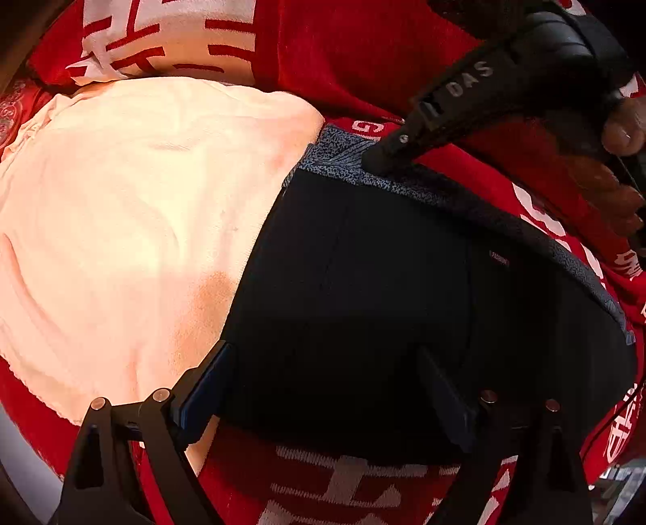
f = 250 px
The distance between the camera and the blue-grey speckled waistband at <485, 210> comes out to 5.5 inches.
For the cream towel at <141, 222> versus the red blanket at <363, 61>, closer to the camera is the cream towel.
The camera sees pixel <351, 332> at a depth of 4.4 inches.
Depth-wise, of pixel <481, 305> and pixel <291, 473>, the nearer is pixel <291, 473>.
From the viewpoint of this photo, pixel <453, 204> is 5.5 inches away.
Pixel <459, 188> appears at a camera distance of 5.7 inches.
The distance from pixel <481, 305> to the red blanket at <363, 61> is 9.1 inches.
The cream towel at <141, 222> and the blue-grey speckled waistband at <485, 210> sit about 9.1 inches from each other.
